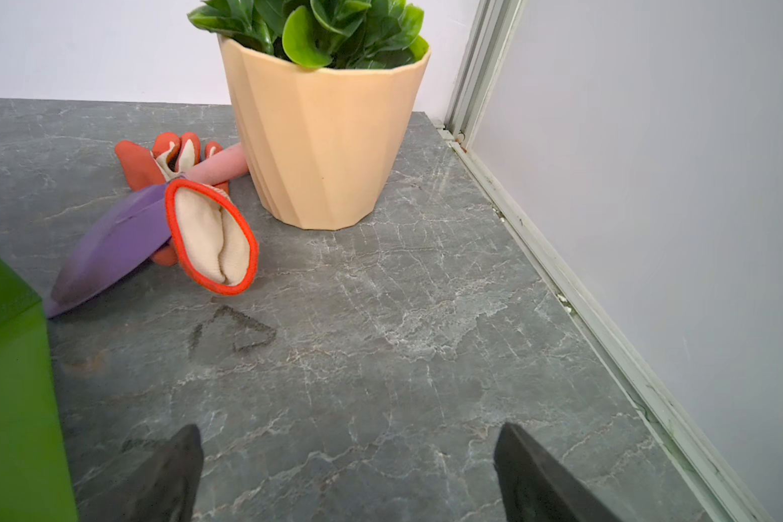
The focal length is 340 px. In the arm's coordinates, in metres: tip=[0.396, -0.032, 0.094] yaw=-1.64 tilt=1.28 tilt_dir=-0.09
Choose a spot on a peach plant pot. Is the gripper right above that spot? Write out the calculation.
Peach plant pot: at (320, 122)
Where the gripper would land: (335, 518)
Gap right in the image ≈ -0.020 m
Gap up in the image ≈ 0.154 m
Image right, in the arm's axes = (cos(yaw), sin(yaw)) = (cos(-1.64), sin(-1.64)) = (-0.069, -0.998)
Image up, in the arm's axes = (-sin(yaw), cos(yaw)) = (0.998, -0.069)
Move = gap right × image right + gap up × image up = -0.020 × (-0.069, -0.998) + 0.154 × (0.998, -0.069) = (0.155, 0.009) m
Target = tip + move = (0.396, -0.032) + (0.155, 0.009) = (0.551, -0.023) m
Distance to move = √(0.155² + 0.009²) = 0.155 m
Lined up (within 0.02 m)? 0.155 ≥ 0.02, so no
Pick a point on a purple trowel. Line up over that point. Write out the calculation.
Purple trowel: at (130, 233)
Where the gripper would land: (335, 518)
Gap right in the image ≈ -0.138 m
Gap up in the image ≈ 0.130 m
Image right, in the arm's axes = (cos(yaw), sin(yaw)) = (cos(-1.64), sin(-1.64)) = (-0.069, -0.998)
Image up, in the arm's axes = (-sin(yaw), cos(yaw)) = (0.998, -0.069)
Move = gap right × image right + gap up × image up = -0.138 × (-0.069, -0.998) + 0.130 × (0.998, -0.069) = (0.139, 0.129) m
Target = tip + move = (0.396, -0.032) + (0.139, 0.129) = (0.535, 0.097) m
Distance to move = √(0.139² + 0.129²) = 0.190 m
Lined up before moving (within 0.02 m)? 0.190 ≥ 0.02, so no
